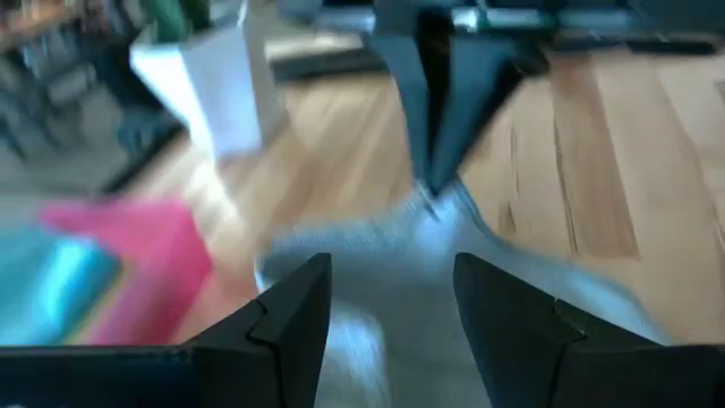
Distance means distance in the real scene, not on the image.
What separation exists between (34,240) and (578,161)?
0.429 metres

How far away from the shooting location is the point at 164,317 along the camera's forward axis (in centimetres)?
27.3

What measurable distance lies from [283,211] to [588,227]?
257mm

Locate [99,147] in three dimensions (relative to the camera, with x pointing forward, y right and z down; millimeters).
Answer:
(2689, -1973, -438)

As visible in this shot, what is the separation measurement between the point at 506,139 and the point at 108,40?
3.209m

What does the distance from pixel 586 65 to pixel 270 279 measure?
1.328 ft

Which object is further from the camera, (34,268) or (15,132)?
(15,132)

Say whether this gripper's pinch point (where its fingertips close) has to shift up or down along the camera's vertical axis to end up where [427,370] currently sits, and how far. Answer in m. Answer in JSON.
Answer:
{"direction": "down", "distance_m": 0.075}

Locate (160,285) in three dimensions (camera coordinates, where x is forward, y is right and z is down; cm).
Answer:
(26.9, -15.2, 5.8)

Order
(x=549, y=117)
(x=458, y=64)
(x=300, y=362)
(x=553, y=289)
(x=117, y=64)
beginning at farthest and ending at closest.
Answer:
1. (x=117, y=64)
2. (x=549, y=117)
3. (x=553, y=289)
4. (x=458, y=64)
5. (x=300, y=362)

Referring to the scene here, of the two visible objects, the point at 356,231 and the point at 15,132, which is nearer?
the point at 356,231

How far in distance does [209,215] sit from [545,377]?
37.5 centimetres

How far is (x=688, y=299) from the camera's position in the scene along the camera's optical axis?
20.6cm

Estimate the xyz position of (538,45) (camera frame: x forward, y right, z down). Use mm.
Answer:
(142, 68, -63)

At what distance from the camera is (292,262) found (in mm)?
300

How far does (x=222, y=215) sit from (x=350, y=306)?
19.3 centimetres

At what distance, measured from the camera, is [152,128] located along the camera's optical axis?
52.9 centimetres

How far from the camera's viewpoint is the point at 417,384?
206 mm

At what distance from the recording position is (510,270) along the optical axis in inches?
9.59

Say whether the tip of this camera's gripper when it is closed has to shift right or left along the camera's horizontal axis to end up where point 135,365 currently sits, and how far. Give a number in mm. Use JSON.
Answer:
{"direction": "left", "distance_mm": 32}

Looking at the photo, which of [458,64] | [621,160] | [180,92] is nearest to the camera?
[458,64]

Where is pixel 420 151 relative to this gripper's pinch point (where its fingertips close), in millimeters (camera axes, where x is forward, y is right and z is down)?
(64, 16, -45)

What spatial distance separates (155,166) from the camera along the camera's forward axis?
49.6cm

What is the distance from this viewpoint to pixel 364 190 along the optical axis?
0.348m

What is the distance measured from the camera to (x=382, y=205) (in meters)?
0.327

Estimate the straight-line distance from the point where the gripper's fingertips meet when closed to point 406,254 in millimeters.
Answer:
169

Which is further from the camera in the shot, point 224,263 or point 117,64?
point 117,64
